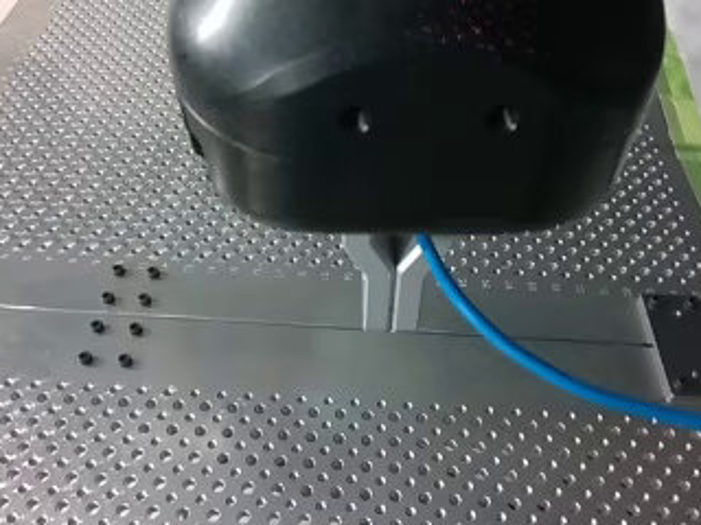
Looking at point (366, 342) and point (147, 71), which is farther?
point (147, 71)

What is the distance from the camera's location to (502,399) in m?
0.499

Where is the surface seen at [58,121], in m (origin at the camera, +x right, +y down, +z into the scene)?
(-0.310, -0.149, 0.709)

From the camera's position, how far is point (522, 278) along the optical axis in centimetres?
58.0

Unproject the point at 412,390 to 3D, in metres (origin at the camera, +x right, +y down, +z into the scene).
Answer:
(0.047, 0.097, 0.501)

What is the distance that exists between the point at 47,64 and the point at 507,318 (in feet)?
1.963

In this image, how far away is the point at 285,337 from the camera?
53.0 centimetres

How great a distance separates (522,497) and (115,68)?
0.637 m

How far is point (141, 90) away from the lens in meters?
0.750

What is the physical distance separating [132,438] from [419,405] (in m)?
0.208

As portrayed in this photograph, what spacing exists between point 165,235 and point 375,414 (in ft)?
0.848

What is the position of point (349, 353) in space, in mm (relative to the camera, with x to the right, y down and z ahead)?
(-1, 72, 523)

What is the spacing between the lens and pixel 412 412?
488mm

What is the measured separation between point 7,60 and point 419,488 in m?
0.679

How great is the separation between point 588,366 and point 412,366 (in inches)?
5.41

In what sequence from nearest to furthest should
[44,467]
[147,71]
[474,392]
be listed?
[44,467], [474,392], [147,71]

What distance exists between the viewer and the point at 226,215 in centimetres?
62.3

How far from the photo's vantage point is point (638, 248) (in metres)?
0.609

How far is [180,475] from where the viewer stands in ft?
1.477

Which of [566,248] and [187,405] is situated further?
[566,248]

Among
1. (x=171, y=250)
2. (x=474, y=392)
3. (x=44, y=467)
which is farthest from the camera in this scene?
(x=171, y=250)

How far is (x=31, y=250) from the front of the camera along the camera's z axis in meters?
0.585

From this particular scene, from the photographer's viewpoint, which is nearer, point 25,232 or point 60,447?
point 60,447
